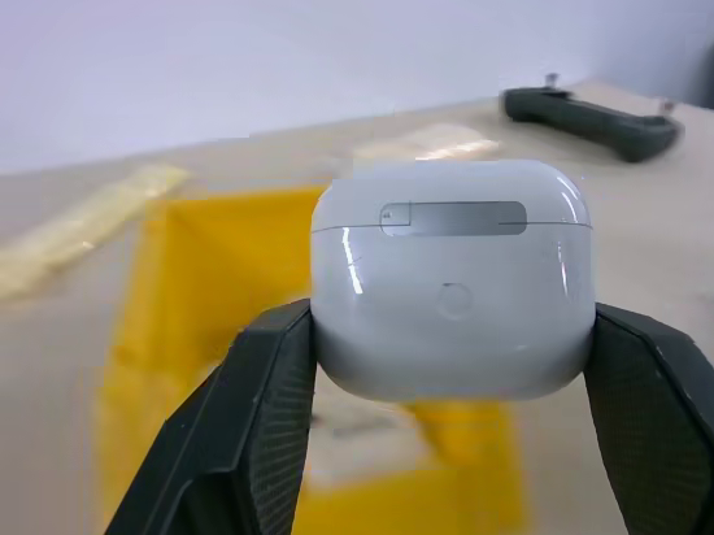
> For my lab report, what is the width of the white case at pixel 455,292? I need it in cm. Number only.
5.1
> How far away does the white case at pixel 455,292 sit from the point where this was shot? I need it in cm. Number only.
8.9
